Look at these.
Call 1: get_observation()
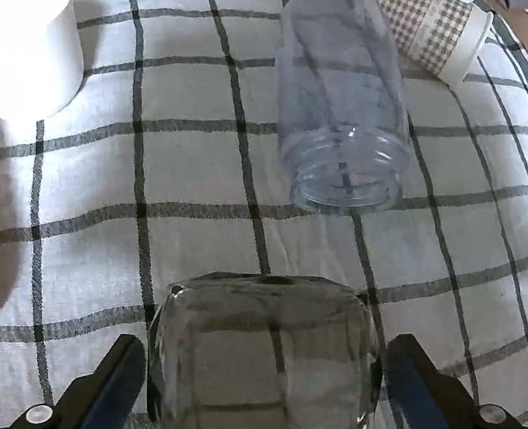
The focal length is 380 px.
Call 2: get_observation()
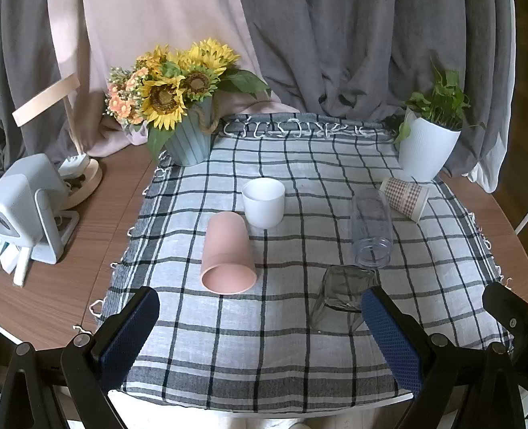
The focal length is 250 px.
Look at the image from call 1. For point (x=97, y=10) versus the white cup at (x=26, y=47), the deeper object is point (x=97, y=10).
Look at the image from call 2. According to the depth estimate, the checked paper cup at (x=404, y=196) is 40.3 centimeters from the camera.
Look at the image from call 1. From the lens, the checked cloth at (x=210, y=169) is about 20.4 centimeters away.
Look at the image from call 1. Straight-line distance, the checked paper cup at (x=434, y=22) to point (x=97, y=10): 24.5 centimeters.
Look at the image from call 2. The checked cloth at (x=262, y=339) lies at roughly 29.4 centimeters from the camera.
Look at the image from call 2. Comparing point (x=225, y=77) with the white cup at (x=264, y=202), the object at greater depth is point (x=225, y=77).
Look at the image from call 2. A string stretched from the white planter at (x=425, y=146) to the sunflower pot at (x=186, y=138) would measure 52.1 centimeters.
